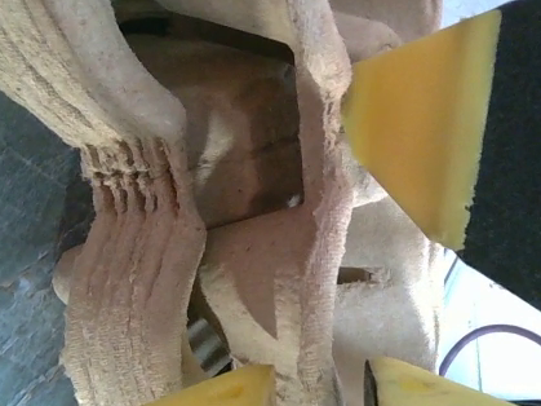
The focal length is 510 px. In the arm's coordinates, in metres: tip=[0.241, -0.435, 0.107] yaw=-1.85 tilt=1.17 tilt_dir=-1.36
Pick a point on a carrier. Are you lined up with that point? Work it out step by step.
Carrier: pixel (133, 261)
Spot straight below the gripper: (23, 332)
Gap right in the picture: about -0.010 m (measured parallel to the ground, though from here the point appears right of the landing spot)
Gap up in the picture: about 0.022 m
Picture right, in the arm's axes = (cos(yaw), sin(yaw)) = (cos(-1.85), sin(-1.85)) = (-0.276, -0.961)
Picture up, in the arm's axes = (-sin(yaw), cos(yaw)) = (0.961, -0.276)
Move = gap right * picture right + gap up * picture up = -0.010 * (-0.276, -0.961) + 0.022 * (0.961, -0.276) = (0.024, 0.004) m
Goal = tip + move = (0.241, -0.435) + (0.024, 0.004) = (0.265, -0.431) m
Length of the move = sqrt(0.024^2 + 0.004^2) = 0.024 m
Lined up (within 0.02 m)? 0.024 >= 0.02, so no
